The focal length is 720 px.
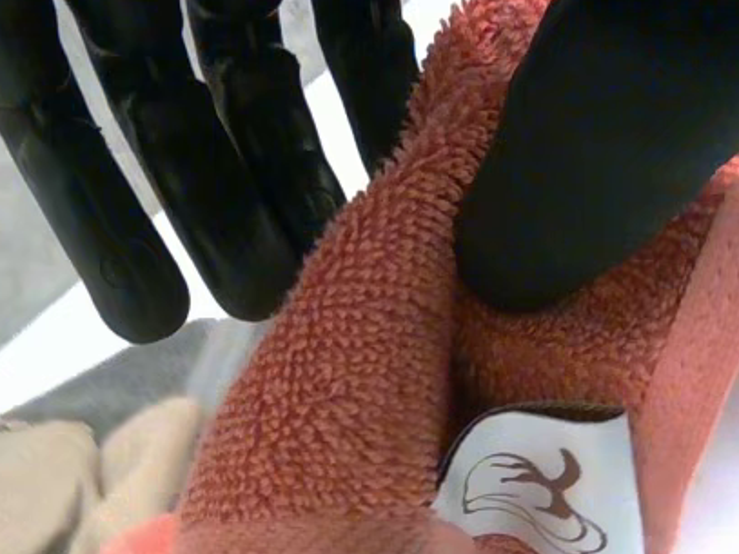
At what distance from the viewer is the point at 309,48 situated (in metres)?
0.81

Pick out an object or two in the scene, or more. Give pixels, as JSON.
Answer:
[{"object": "white label", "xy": [541, 491]}, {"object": "orange towel", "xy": [333, 429]}]

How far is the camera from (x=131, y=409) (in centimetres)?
43.8

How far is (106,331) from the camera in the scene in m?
0.58

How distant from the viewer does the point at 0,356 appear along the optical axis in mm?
656

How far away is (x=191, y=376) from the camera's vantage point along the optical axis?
0.44 m

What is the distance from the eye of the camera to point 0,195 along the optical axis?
2.123 feet

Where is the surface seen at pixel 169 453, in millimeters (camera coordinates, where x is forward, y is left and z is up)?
(357, 103, -91)

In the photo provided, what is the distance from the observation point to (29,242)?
2.199 feet

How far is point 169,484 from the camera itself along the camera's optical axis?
34.3 centimetres
